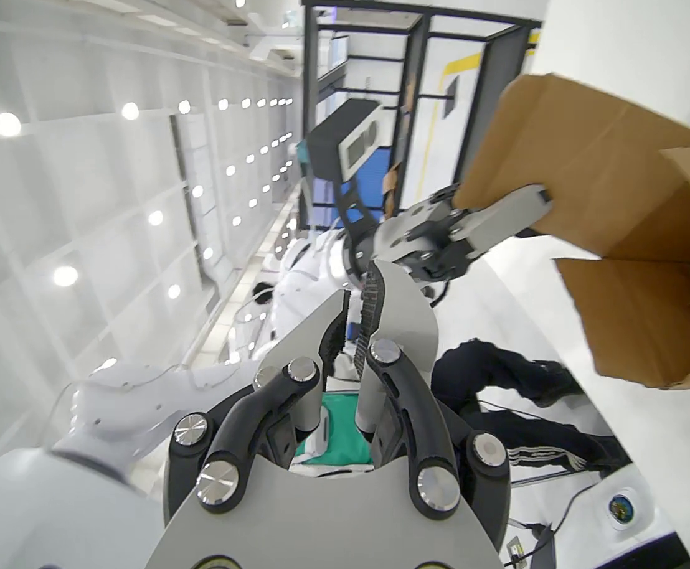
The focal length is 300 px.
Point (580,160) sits 6in from the camera.
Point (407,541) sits 2in from the camera.
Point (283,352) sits 4in from the camera.
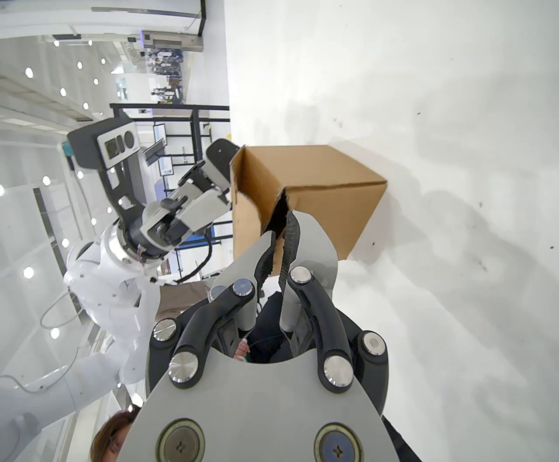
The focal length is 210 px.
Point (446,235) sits 4in from the camera.
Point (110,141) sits 8in from the camera.
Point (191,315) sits 3in from the camera.
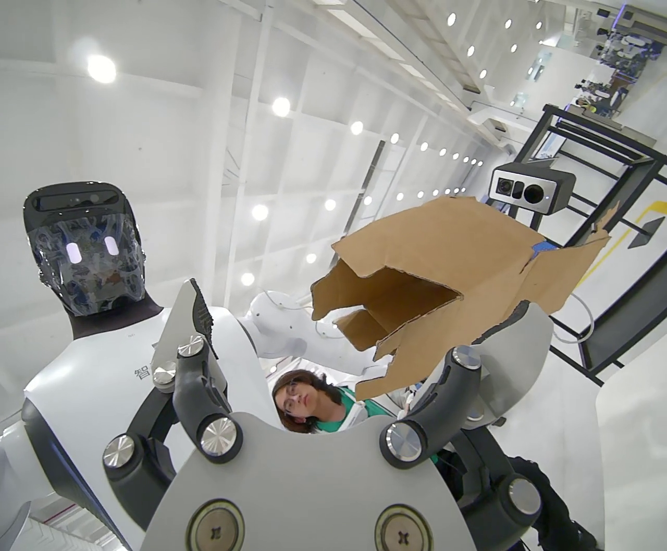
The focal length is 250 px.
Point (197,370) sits 3in from the camera.
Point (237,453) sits 2in from the camera.
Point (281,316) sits 20in from the camera.
